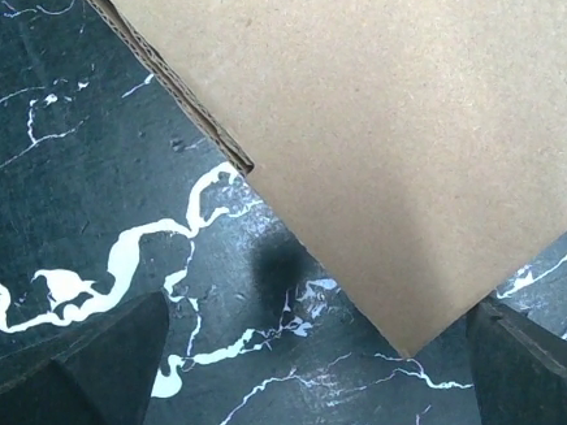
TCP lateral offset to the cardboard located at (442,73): Right by 3.1 cm.
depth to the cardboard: 12.6 cm.
